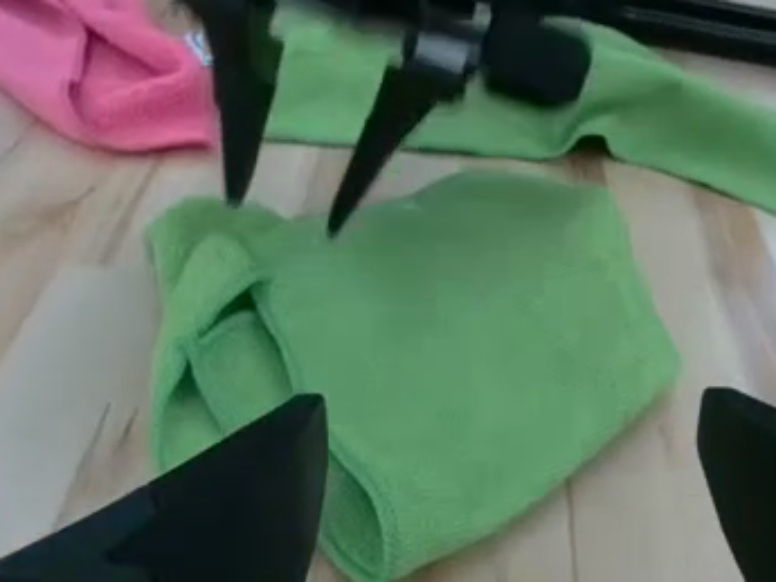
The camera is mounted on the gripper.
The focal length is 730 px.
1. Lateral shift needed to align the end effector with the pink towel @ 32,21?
253 mm to the left.
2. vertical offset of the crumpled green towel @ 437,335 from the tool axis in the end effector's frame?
For the arm to point straight at the crumpled green towel @ 437,335, its up/down shift in the gripper frame is 62 mm down.
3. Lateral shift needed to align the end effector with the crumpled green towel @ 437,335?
13 mm to the left.
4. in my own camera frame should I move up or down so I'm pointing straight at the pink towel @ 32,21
Shift up, then it points at the pink towel @ 32,21.
